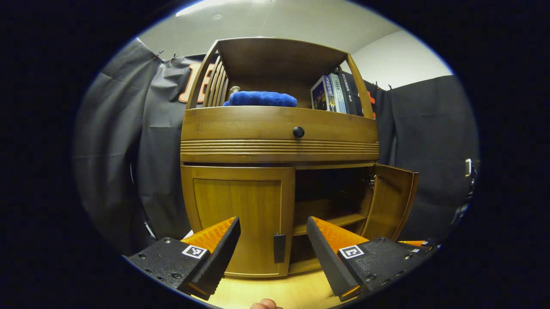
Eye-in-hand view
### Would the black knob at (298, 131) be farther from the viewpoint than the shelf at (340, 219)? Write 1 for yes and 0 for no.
0

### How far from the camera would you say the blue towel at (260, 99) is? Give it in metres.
~0.313 metres

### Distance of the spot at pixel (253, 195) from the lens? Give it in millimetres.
~288 millimetres

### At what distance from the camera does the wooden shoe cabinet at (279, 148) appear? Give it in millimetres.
~288 millimetres

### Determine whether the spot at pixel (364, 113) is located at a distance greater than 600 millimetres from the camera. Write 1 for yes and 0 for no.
0

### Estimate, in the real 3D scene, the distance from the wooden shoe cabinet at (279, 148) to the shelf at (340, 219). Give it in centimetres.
~33.3 centimetres

